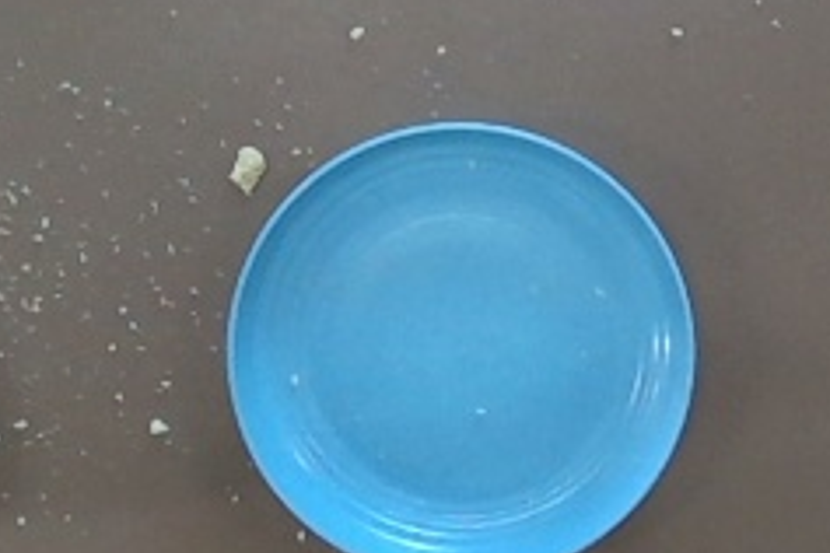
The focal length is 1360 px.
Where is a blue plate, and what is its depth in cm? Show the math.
Pixel: (457, 327)
Opposite edges: (232, 351), (691, 351)
Apparent span = 691 − 232 = 459 px
Real span ≈ 19.5 cm
Distance from the camera = focal length × real span ÷ apparent span = 1360 × 19.5 ÷ 459 = 57.8 cm
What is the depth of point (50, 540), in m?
0.608
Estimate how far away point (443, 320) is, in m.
0.590
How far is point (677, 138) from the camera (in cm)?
58.5
